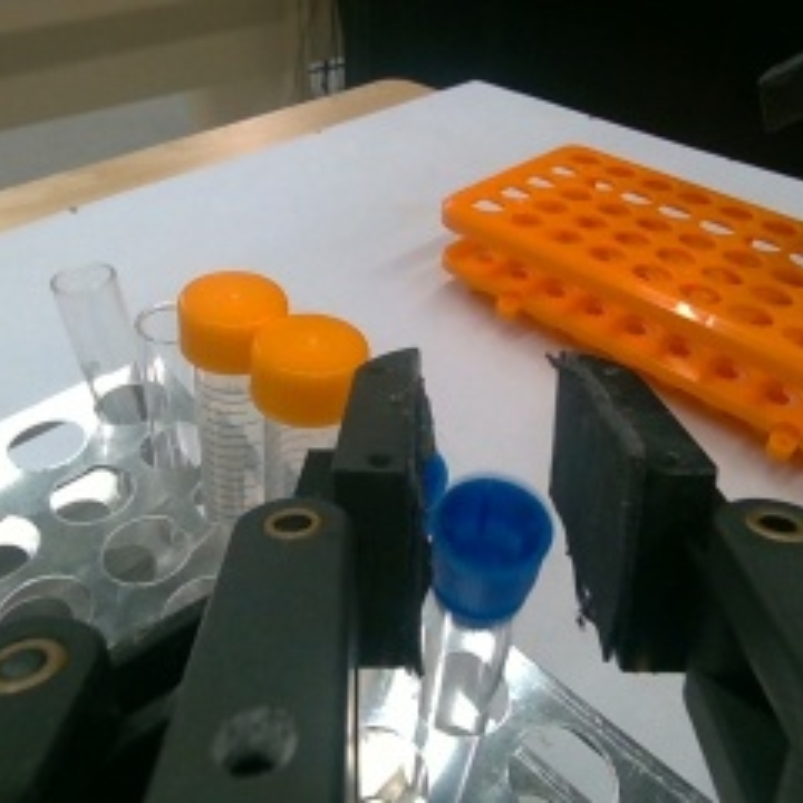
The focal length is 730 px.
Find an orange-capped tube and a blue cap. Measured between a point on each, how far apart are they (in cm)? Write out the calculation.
Orange-capped tube: at (309, 346), depth ≈ 12.5 cm
Blue cap: at (490, 523), depth ≈ 9.4 cm
Gap across the image ≈ 3.8 cm
Depth gap = 12.5 − 9.4 = 3.1 cm
Straight-line distance = √(gap across the image² + depth gap²) = √(3.8² + 3.1²) = 4.9 cm
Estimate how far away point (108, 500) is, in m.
0.17
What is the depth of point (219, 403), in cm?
14.1
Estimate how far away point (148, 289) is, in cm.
37.3
